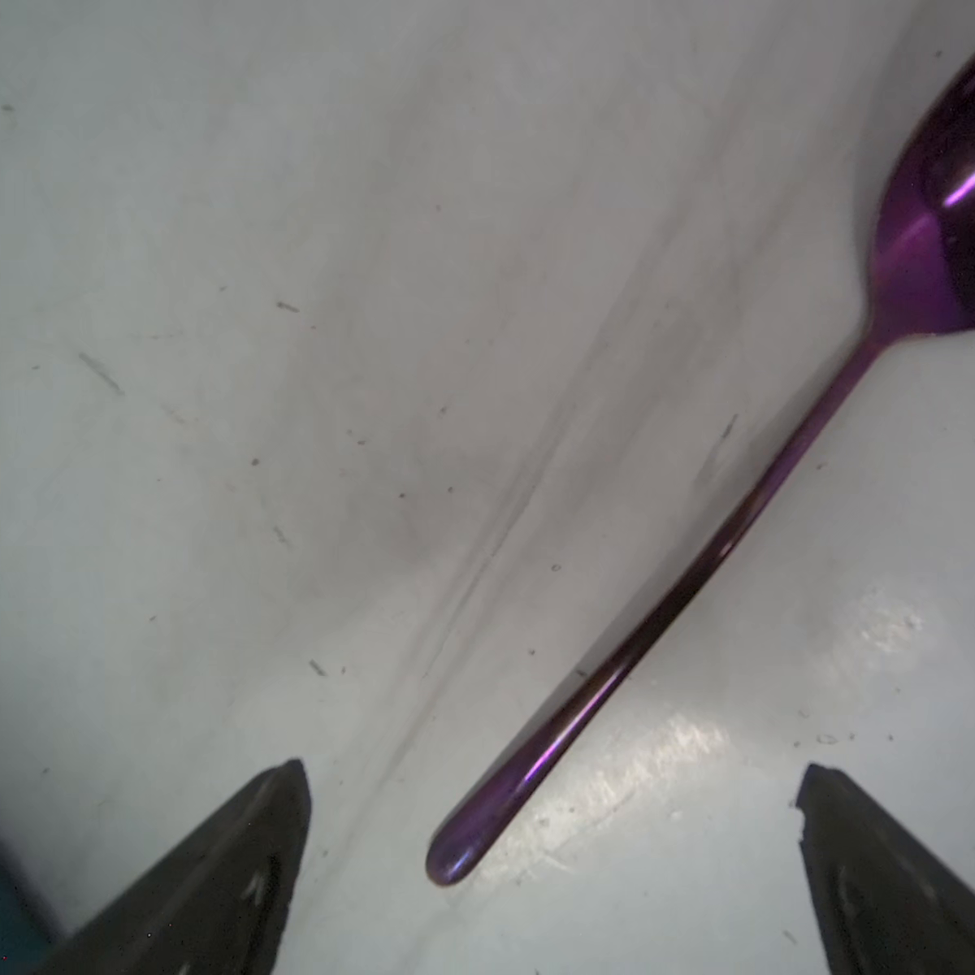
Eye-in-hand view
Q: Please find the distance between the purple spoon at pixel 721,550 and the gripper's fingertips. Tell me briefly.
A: The gap is 56 millimeters.
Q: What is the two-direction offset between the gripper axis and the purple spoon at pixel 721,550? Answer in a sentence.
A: It's 36 millimeters to the right and 25 millimeters up in the gripper's frame.
